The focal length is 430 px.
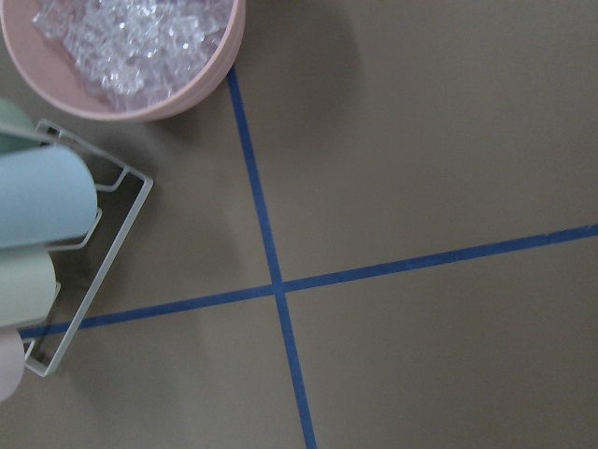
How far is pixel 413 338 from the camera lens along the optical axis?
0.384 m

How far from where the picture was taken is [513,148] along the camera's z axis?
370mm

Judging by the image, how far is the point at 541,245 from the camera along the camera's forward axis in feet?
1.205

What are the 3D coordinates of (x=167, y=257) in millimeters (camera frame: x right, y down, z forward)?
(-127, 30, 420)

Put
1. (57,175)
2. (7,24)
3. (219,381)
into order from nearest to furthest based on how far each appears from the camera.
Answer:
1. (57,175)
2. (7,24)
3. (219,381)

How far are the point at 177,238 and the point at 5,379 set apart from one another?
0.573 ft

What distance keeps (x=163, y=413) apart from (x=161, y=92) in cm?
30.2

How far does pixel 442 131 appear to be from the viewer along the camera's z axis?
1.244 feet

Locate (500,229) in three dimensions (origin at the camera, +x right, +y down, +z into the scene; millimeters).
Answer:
(172, 2, 372)

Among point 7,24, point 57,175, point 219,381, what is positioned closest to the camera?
point 57,175

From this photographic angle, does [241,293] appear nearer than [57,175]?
No

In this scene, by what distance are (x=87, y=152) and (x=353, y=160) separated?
0.262m

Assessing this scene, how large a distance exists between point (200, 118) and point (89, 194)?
13.5cm

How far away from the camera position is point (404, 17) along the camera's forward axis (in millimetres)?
383

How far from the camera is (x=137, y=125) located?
1.391 feet

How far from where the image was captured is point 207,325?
1.358 feet

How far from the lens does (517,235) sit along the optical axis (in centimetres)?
37.0

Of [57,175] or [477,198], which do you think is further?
[477,198]

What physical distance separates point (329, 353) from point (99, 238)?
249mm

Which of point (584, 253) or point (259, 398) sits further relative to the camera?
point (259, 398)

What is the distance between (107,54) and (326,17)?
0.644 ft

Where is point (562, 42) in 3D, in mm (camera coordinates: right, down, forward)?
(220, -155, 363)

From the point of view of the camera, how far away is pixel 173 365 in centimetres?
42.0
